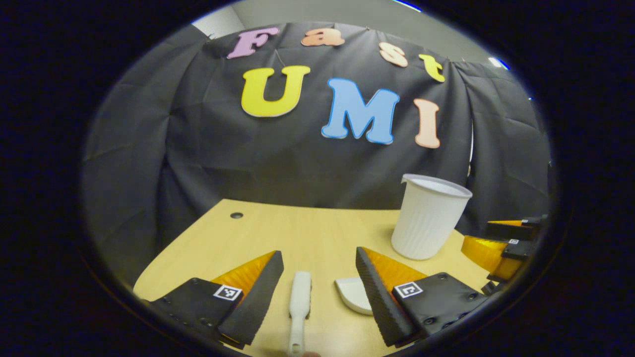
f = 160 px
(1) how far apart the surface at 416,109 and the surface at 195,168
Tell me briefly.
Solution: Approximately 1.236 m.
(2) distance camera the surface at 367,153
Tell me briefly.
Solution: Roughly 0.696 m from the viewpoint.
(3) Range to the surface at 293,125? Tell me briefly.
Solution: 0.659 m.
